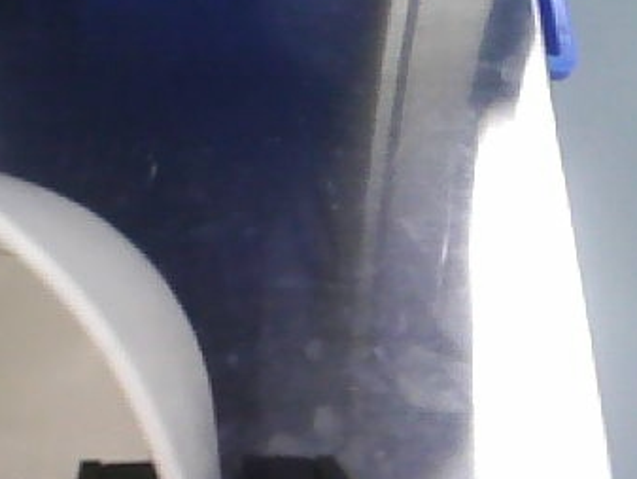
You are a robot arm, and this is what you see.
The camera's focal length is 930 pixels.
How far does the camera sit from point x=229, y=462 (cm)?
28
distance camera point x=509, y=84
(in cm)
38
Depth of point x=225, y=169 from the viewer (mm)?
342
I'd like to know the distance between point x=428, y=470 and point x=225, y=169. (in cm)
13
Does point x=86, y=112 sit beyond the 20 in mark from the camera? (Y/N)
N
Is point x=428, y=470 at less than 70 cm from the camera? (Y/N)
Y
